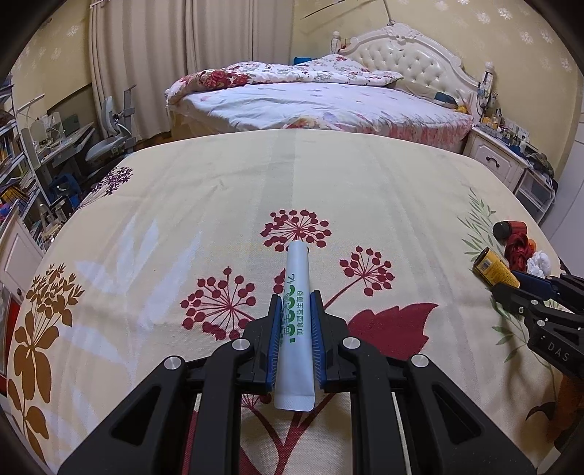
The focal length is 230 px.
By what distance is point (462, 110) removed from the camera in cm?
120.7

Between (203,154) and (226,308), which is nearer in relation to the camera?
(226,308)

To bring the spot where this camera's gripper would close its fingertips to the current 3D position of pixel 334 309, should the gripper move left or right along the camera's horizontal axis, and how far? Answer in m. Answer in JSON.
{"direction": "right", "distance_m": 0.025}

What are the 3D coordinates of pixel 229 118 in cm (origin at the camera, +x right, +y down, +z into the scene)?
(-19.2, -36.8, 55.8)

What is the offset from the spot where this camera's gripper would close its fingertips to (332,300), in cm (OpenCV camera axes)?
(2.5, 0.1, 1.2)

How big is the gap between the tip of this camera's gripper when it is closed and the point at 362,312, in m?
0.045

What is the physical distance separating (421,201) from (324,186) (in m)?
0.114

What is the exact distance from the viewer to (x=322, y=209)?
0.206 m

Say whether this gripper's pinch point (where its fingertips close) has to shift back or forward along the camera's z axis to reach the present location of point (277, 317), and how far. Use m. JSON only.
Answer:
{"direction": "back", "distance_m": 0.028}

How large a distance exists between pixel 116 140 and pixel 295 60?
96.49 inches

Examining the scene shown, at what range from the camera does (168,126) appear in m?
1.992

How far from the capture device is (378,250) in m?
0.173

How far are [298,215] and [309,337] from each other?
12.1 cm

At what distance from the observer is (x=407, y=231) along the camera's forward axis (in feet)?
0.622

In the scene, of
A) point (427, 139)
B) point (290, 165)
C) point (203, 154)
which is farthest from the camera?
point (427, 139)

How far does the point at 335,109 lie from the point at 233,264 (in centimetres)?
52.4

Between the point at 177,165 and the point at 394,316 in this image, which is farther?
the point at 177,165

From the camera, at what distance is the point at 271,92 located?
0.722 metres

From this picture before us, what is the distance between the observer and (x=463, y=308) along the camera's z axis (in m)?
0.134

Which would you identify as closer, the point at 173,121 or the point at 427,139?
the point at 427,139

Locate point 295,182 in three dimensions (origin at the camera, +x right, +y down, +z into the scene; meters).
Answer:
(0.001, -0.068, 0.236)

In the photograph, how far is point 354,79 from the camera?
119.4 cm

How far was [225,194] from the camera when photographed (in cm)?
21.9

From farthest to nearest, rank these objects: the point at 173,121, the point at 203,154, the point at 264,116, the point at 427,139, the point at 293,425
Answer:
the point at 173,121 → the point at 427,139 → the point at 264,116 → the point at 203,154 → the point at 293,425

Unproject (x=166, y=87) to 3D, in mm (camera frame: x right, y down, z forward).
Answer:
(-1385, -1708, 1663)

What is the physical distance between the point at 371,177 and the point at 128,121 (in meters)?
2.175

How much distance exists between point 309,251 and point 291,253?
0.110 feet
